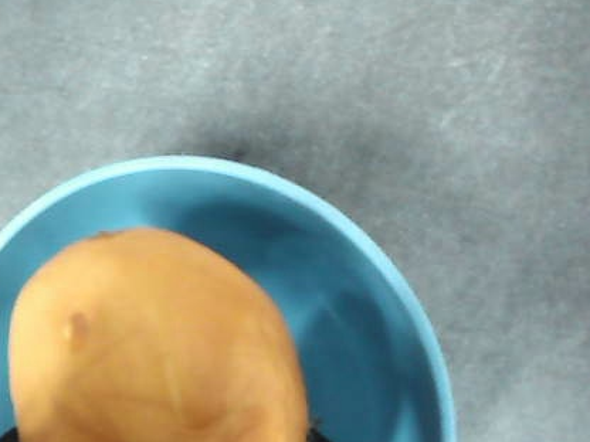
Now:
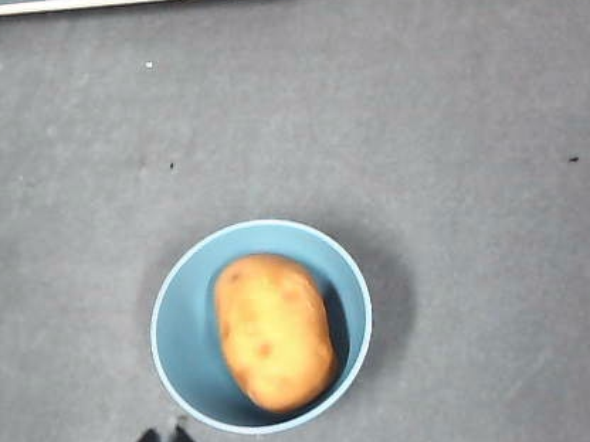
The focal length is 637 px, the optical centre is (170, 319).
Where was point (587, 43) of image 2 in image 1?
out of view
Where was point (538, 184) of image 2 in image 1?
out of view
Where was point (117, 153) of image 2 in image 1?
out of view
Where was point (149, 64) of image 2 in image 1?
out of view
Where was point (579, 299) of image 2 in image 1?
out of view
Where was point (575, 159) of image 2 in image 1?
out of view
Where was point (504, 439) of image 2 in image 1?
out of view
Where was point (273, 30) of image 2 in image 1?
out of view
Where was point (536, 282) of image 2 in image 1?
out of view
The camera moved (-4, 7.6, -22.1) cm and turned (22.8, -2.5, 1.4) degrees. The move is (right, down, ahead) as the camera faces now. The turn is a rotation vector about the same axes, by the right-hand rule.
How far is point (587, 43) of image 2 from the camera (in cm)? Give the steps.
Match in image 1: out of view, so can't triangulate
Estimated depth ≈ 38.4 cm
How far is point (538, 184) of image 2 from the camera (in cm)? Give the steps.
Match in image 1: out of view, so can't triangulate
Estimated depth ≈ 36.9 cm
